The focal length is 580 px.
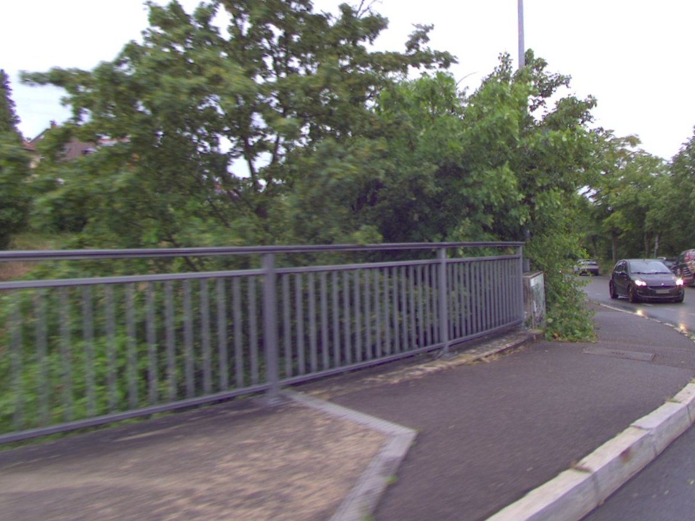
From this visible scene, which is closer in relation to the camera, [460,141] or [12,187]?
[12,187]

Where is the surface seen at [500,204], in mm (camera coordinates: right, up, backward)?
(2390, 844, -8920)

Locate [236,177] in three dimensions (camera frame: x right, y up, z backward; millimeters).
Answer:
(-1493, 1089, -7900)

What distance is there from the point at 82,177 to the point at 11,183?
0.88 meters

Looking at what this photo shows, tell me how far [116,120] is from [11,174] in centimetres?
170

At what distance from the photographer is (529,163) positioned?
994cm

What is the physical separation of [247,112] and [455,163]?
3.17m

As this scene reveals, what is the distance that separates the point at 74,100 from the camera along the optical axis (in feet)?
21.8

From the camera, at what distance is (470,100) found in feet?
33.6

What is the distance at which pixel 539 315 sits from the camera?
27.7 feet

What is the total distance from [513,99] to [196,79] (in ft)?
18.6

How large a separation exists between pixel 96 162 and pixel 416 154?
4.15 metres

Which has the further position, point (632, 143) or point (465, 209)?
point (632, 143)

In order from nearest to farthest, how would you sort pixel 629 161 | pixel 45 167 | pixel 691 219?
pixel 45 167 < pixel 691 219 < pixel 629 161

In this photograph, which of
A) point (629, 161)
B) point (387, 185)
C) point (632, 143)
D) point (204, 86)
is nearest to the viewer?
point (204, 86)

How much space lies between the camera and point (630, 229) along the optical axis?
50.9m

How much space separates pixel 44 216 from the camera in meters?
5.62

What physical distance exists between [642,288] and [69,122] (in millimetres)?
18021

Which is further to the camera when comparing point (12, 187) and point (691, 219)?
point (691, 219)

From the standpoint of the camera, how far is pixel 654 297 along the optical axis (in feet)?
61.0

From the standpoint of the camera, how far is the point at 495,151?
983 centimetres

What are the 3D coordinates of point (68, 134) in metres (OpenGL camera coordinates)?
(-3.03, 1.32, -6.44)

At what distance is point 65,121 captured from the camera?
632 centimetres
